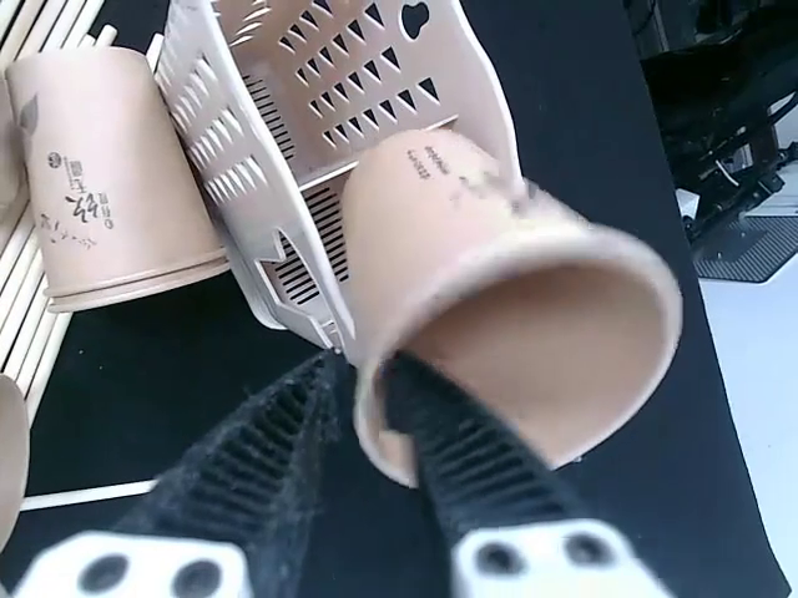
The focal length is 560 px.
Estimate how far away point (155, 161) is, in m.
0.22
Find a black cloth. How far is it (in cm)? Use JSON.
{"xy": [668, 479], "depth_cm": 47.8}
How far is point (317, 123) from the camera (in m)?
0.28
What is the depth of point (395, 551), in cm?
35.6
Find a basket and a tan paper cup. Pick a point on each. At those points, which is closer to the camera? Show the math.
Basket: at (281, 87), depth ≈ 29.0 cm
Tan paper cup: at (122, 221), depth ≈ 21.3 cm
Comparison: 21.3 < 29.0
Closer to the camera: tan paper cup
